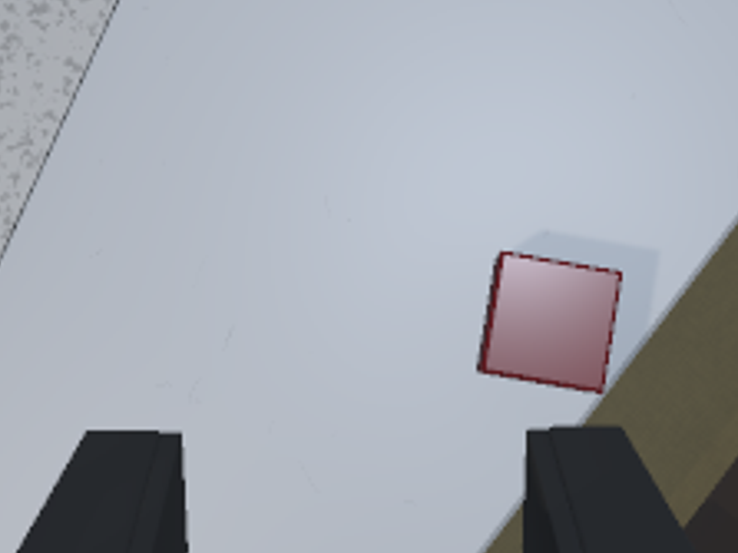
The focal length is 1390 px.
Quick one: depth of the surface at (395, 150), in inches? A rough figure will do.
Roughly 18 inches from the viewpoint.
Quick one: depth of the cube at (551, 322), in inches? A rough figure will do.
Roughly 16 inches from the viewpoint.
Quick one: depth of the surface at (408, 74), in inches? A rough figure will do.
Roughly 18 inches from the viewpoint.
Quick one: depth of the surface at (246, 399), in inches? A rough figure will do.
Roughly 18 inches from the viewpoint.
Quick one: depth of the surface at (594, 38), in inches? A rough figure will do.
Roughly 18 inches from the viewpoint.
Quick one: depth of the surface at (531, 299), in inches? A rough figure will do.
Roughly 16 inches from the viewpoint.
